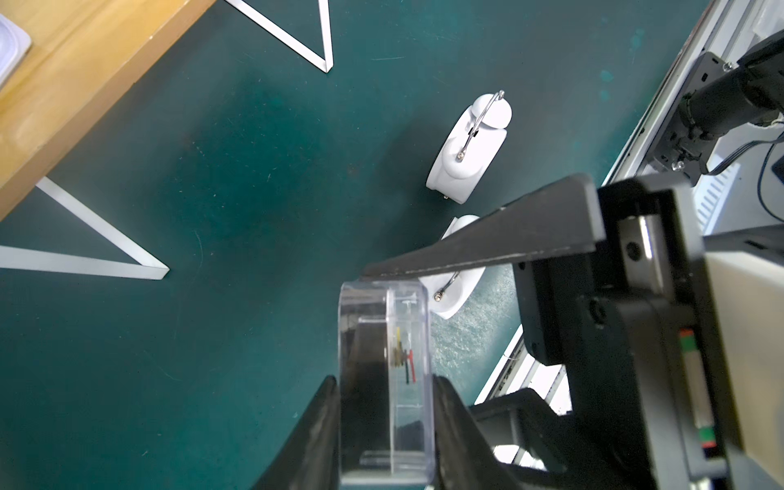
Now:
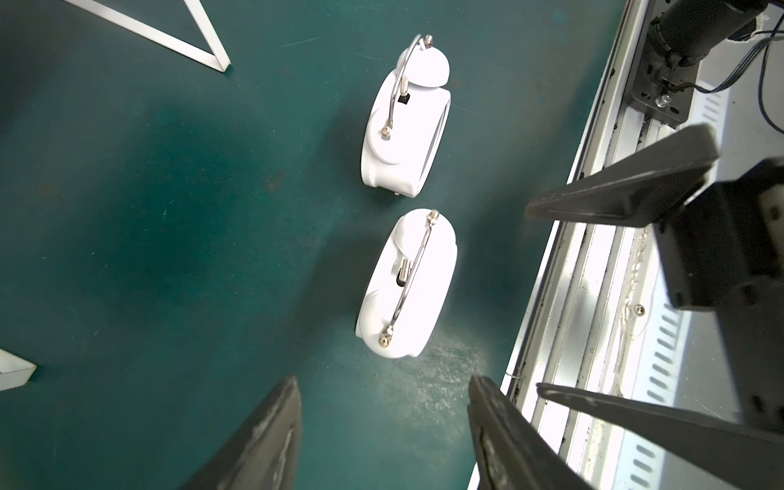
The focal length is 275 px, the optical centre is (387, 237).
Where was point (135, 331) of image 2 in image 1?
[238, 259]
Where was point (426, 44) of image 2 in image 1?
[499, 97]
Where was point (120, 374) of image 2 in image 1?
[225, 288]
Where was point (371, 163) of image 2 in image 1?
[439, 174]
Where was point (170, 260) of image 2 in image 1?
[269, 213]
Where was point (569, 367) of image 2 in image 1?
hidden
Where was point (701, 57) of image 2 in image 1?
[720, 135]
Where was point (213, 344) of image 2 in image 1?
[292, 281]
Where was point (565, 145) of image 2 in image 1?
hidden
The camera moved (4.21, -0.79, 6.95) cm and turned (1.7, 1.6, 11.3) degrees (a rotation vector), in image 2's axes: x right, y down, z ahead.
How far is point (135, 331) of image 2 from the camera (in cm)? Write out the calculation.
Same point in image 1: (238, 259)
Lens distortion: small
With the camera's turn undone = (238, 259) rotated by (-1.7, -1.6, -11.3) degrees = (235, 298)
Parallax in x = 235 - 135 = 100 px
Pixels from centre = 235 - 387 = -152 px
Depth = (focal length * move right - pixels from centre * move ahead) / parallax = (275 * 4.21 - (-152) * 6.95) / 100 = (1157.75 - (-1056.4)) / 100 = 2214.15 / 100 = 22.1 cm
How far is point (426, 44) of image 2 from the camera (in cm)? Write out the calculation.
Same point in image 1: (499, 97)
Lens distortion: small, but non-square pixels can throw off triangulation
Depth by eye ≈ 17.8 cm
